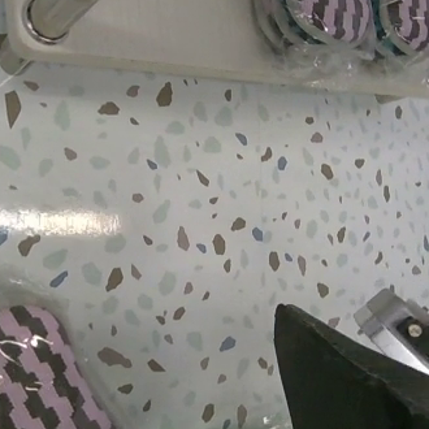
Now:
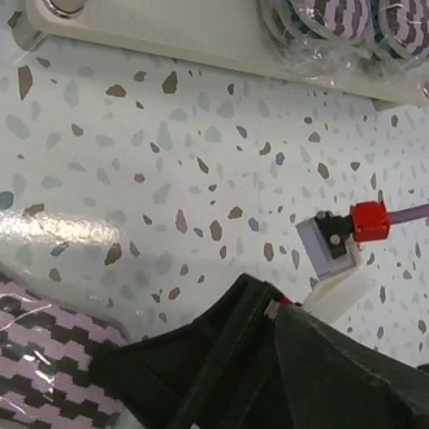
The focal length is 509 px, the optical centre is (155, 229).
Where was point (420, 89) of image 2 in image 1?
[425, 82]
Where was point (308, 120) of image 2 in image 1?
[310, 120]
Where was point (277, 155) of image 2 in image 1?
[279, 159]
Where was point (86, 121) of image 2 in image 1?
[79, 143]
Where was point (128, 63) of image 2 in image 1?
[119, 77]
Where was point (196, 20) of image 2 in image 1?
[189, 32]
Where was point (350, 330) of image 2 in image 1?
[360, 333]
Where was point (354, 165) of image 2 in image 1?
[358, 163]
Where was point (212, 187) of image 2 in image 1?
[213, 200]
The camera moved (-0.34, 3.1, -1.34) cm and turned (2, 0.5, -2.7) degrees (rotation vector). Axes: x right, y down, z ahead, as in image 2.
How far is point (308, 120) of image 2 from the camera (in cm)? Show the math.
In image 1: (310, 120)
Lens distortion: small
Corrected for the turn = (310, 120) rotated by (-2, -0.5, 2.7) degrees = (309, 146)
Shift in y = 146 - 120 = 26 px
Pixels from centre = 146 - 229 = -83 px
Depth = (focal length · move down - pixels from centre · move ahead) / shift = (509 · 3.1 - (-83) · (-1.34)) / 26 = (1577.9 - 111.22) / 26 = 1466.68 / 26 = 56.4 cm
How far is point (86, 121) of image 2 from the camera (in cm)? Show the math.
In image 1: (79, 143)
Lens distortion: small
Corrected for the turn = (79, 143) rotated by (-2, -0.5, 2.7) degrees = (79, 158)
Shift in y = 158 - 121 = 37 px
Pixels from centre = 158 - 229 = -71 px
Depth = (focal length · move down - pixels from centre · move ahead) / shift = (509 · 3.1 - (-71) · (-1.34)) / 37 = (1577.9 - 95.14) / 37 = 1482.76 / 37 = 40.1 cm
